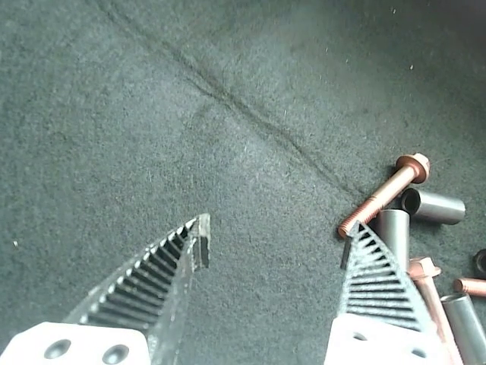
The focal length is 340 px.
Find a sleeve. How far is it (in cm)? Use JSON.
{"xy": [433, 205], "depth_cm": 19.2}
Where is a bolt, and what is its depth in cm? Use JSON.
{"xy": [383, 194], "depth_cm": 19.0}
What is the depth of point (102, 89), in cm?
16.8
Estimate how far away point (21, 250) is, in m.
0.14
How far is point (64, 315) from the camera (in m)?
0.14
